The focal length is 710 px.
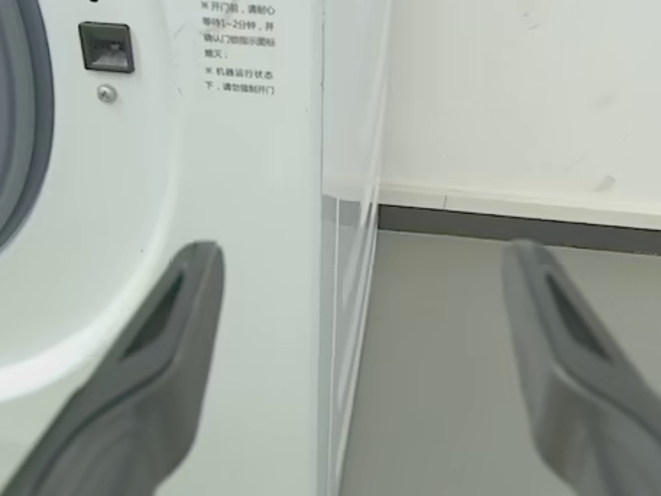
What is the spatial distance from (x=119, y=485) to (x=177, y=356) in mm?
18

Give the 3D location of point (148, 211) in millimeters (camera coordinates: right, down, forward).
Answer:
(-92, -19, 363)

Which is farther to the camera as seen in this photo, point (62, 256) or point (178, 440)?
point (62, 256)

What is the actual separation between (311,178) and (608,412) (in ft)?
0.817

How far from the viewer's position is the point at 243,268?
0.357m

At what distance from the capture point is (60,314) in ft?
1.393

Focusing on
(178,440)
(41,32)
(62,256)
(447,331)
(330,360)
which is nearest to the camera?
(178,440)

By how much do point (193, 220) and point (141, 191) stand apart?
0.036m

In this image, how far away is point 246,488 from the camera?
466mm

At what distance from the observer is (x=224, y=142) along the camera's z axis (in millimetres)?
317

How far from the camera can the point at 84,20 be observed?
31.5cm

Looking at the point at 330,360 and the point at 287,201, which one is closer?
the point at 287,201

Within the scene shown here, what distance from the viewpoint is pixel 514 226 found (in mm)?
987

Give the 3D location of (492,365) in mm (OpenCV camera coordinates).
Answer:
(186, 134, 824)

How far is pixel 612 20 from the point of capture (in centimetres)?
81.7

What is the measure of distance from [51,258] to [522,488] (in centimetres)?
50.0

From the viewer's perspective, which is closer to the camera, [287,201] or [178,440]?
[178,440]

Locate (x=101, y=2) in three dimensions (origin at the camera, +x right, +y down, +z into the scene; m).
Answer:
(-0.099, -0.107, 0.309)

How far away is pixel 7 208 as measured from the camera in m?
0.383

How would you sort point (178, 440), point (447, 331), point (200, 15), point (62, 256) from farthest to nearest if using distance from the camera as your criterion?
point (447, 331) > point (62, 256) > point (200, 15) > point (178, 440)

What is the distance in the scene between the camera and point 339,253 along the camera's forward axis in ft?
1.427

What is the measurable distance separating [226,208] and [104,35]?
0.094m

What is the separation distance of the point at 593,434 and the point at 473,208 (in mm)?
924
